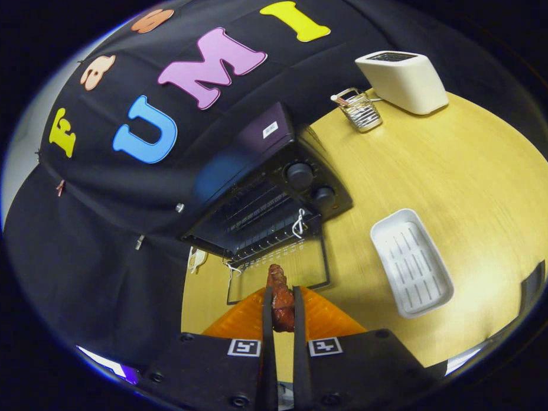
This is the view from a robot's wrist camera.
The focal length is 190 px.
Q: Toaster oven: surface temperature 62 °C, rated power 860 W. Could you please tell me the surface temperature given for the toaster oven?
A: 62 °C
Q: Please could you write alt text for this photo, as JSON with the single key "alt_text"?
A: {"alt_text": "Wrist-camera view of a gripper holding a reddish-brown item near an open black toaster oven, with colorful letters on a dark cloth behind."}
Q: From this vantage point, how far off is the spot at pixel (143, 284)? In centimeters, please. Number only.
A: 78.6
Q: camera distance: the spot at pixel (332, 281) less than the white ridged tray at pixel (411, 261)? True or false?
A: false
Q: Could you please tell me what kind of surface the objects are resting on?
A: A light wooden tabletop
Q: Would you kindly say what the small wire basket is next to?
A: The small wire basket is next to a white appliance with a dark top panel.
